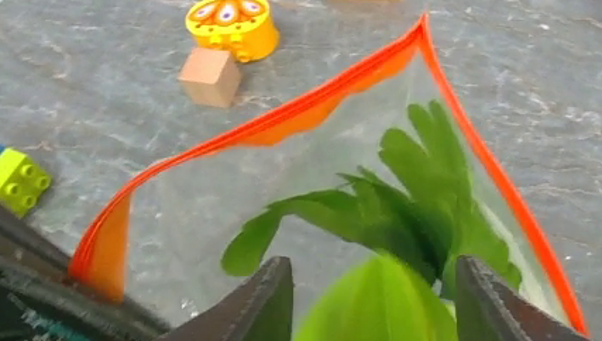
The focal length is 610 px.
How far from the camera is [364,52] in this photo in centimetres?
46.6

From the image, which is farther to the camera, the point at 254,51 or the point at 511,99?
the point at 254,51

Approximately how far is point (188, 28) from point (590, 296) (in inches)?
14.62

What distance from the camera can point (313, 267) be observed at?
14.80 inches

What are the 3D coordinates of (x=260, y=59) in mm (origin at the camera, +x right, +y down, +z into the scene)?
(-29, -85, 486)

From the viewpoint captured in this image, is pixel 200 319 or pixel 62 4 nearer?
pixel 200 319

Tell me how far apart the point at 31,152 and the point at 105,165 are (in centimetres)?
6.4

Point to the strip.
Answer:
(251, 133)

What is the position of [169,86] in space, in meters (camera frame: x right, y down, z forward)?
(-0.099, -0.064, 0.492)

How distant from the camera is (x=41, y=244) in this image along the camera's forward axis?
144mm

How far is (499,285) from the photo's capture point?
116 mm

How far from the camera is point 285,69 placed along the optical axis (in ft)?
1.560

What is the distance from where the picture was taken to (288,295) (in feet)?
0.447

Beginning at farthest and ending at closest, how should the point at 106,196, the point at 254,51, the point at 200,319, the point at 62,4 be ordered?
1. the point at 62,4
2. the point at 254,51
3. the point at 106,196
4. the point at 200,319

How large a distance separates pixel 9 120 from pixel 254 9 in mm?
212

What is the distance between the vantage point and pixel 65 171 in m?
0.470

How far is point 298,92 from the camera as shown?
1.510 feet

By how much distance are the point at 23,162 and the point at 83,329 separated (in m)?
0.338
